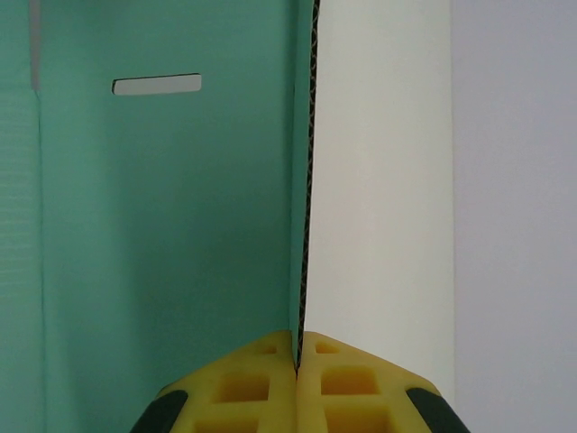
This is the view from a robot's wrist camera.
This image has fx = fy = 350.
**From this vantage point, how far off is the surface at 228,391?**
7.1 cm.

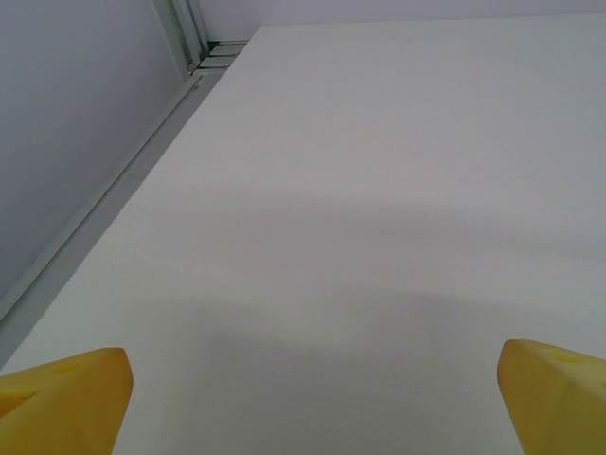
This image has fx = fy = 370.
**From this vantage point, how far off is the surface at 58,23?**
30.0 cm.

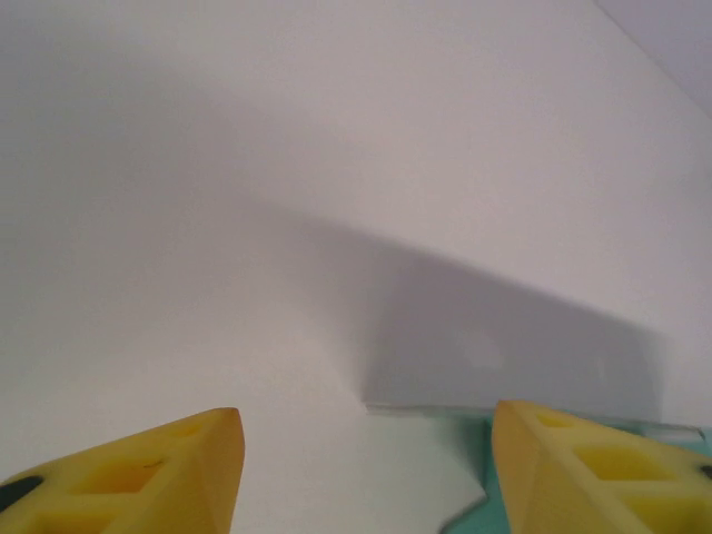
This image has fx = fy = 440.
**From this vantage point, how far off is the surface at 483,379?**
25.8 cm.

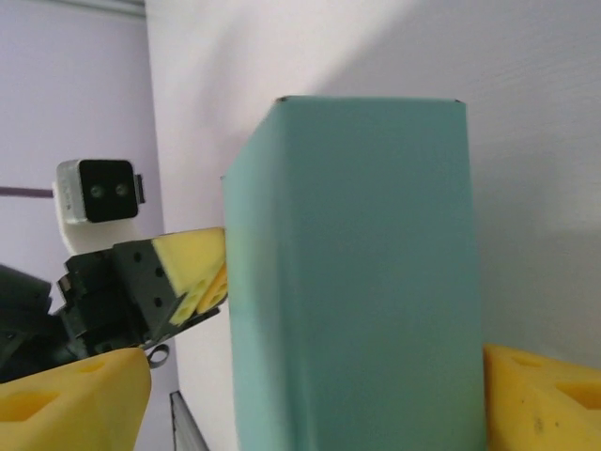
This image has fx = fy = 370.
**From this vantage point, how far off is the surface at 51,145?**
58.2 cm.

